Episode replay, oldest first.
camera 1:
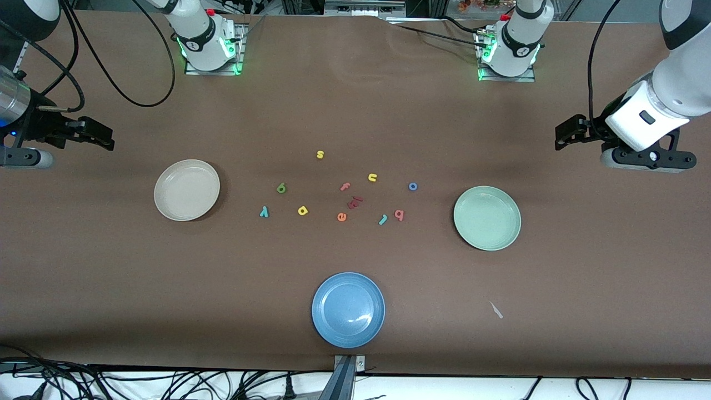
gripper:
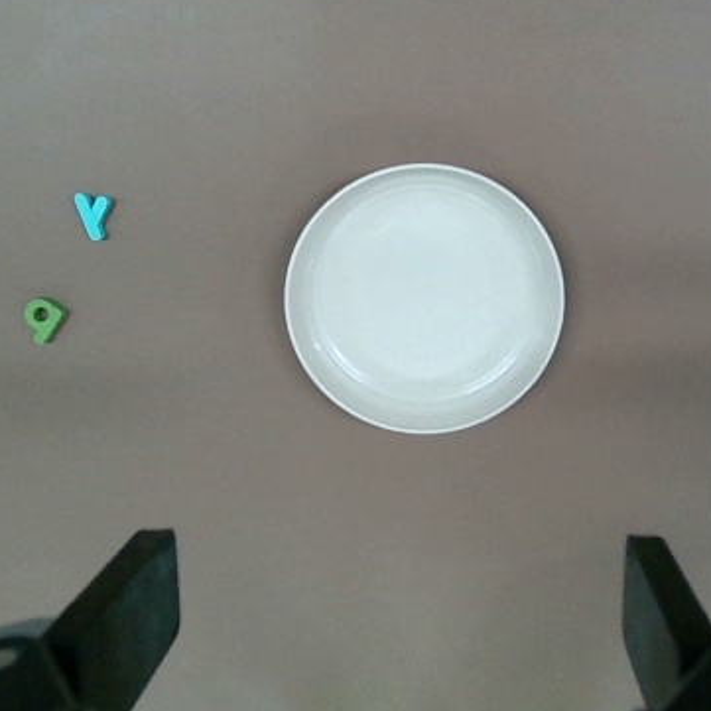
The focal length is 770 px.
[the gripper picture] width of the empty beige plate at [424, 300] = 198 mm
